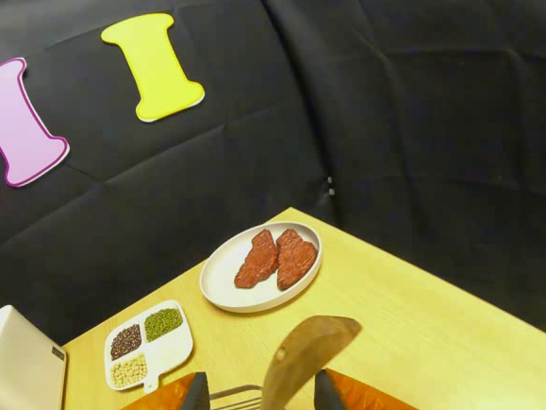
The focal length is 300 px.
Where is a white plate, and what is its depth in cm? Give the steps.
Position in the image: (226, 276)
Edge pixels: (205, 296), (320, 239)
Size in the image = sqrt((320 - 205)^2 + (296 - 239)^2) = 128 px
Real size: about 20.2 cm
Depth = focal length * real size / size in the image = 300 * 20.2 / 128 = 47.3 cm
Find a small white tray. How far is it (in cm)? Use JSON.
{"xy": [149, 349], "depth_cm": 39.6}
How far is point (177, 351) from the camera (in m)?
0.38
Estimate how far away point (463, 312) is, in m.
0.27
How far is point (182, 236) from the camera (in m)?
0.68
